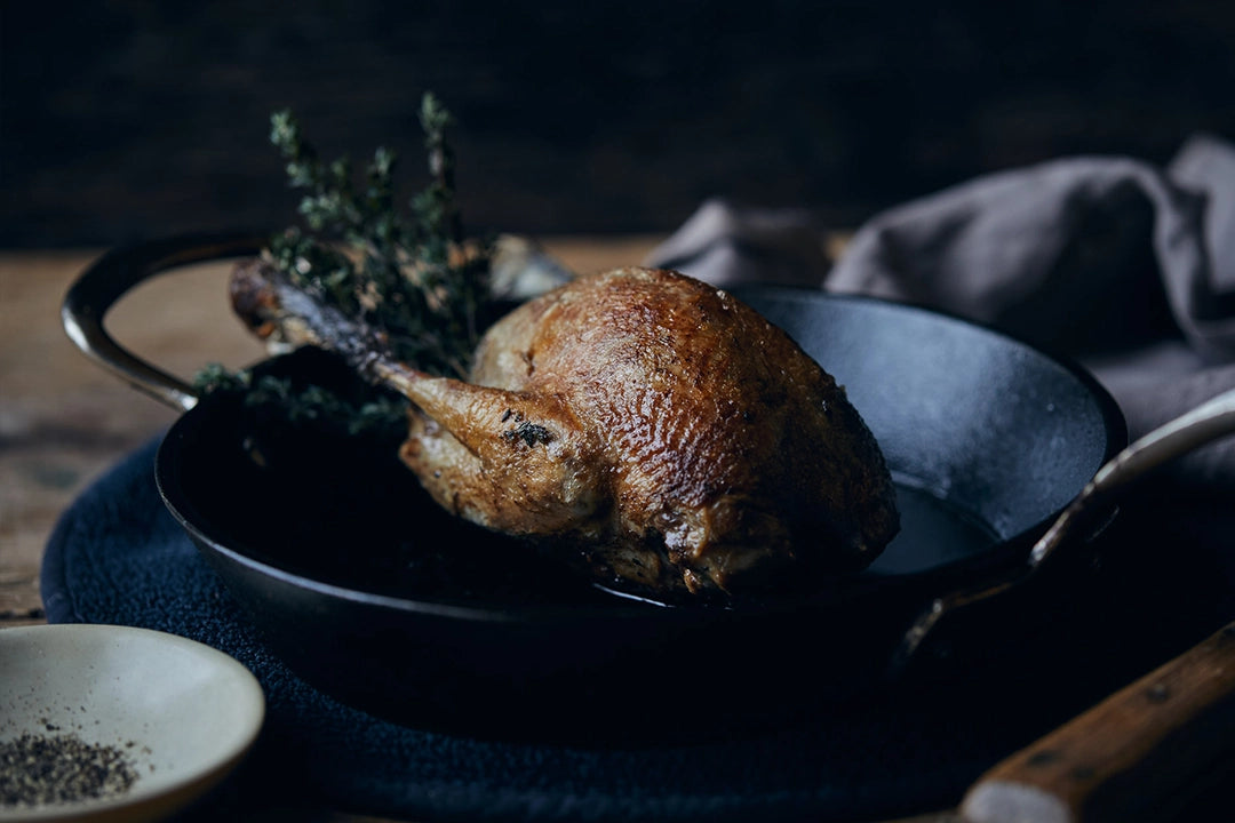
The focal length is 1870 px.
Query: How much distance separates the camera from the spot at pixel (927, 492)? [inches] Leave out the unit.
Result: 24.0
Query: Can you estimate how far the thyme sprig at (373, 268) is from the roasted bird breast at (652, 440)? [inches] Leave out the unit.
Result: 6.4
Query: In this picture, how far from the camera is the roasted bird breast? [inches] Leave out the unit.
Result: 19.1
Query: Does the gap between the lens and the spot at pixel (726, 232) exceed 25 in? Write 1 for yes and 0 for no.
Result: 1
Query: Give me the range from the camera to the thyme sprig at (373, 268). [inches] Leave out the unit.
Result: 24.0
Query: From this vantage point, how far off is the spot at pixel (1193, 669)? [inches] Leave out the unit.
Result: 17.7
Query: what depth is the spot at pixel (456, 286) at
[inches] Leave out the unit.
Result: 24.3
